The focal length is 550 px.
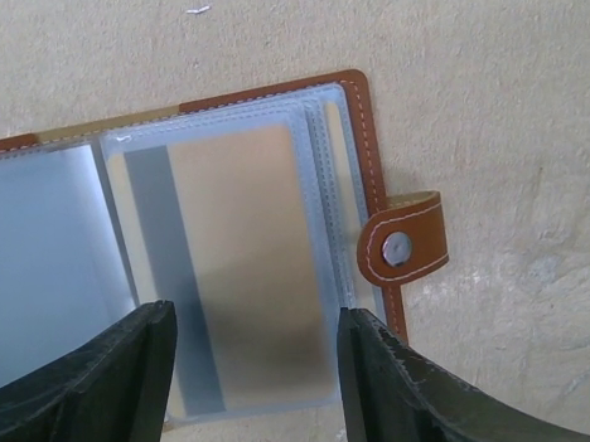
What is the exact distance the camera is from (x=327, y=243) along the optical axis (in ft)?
0.546

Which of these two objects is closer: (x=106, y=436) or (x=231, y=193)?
(x=106, y=436)

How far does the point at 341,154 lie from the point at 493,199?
5.4 cm

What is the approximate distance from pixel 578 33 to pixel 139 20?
0.135m

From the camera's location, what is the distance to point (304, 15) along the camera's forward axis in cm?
16.6

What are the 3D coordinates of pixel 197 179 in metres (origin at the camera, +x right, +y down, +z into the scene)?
(-0.029, -0.012, 0.159)

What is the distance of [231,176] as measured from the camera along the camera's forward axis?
15.9 centimetres

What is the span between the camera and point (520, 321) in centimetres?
18.8

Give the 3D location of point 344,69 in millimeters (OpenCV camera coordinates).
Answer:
(15, -47, 170)

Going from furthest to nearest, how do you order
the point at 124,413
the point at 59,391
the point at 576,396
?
1. the point at 576,396
2. the point at 124,413
3. the point at 59,391

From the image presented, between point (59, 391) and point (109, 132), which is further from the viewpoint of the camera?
point (109, 132)

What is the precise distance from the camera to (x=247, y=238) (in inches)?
6.45

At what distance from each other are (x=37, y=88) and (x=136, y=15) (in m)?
0.039

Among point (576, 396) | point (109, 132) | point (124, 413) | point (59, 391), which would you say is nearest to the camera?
point (59, 391)

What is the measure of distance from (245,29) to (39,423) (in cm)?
12.9

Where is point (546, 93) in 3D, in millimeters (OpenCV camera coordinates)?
(79, -40, 173)

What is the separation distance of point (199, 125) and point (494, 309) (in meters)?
0.116

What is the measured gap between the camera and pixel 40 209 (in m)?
0.166

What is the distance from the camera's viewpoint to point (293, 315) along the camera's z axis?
6.68 inches

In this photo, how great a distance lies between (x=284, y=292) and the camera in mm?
168

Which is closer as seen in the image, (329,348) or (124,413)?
(124,413)

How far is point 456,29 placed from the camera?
0.168 metres

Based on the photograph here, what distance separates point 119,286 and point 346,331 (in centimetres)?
7.3
